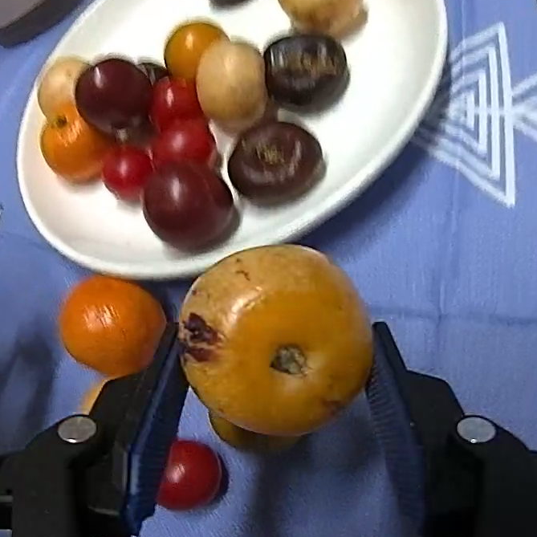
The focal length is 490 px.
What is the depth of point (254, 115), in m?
0.235
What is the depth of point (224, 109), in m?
0.232
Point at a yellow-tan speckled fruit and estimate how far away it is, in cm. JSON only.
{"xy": [274, 325], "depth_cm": 11.0}
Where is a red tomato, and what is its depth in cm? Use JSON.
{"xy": [194, 470], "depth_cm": 17.1}
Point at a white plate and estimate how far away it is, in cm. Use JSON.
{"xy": [400, 50], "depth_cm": 23.5}
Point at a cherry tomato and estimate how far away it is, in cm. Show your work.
Location: (128, 166)
Opposite edges: (115, 195), (135, 147)
Span in pixels = √((135 - 115)² + (195 - 147)²) = 52 px
True span ≈ 2.7 cm
Distance = focal length · true span / span in pixels = 490 · 2.7 / 52 = 25.4 cm
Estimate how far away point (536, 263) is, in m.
0.182
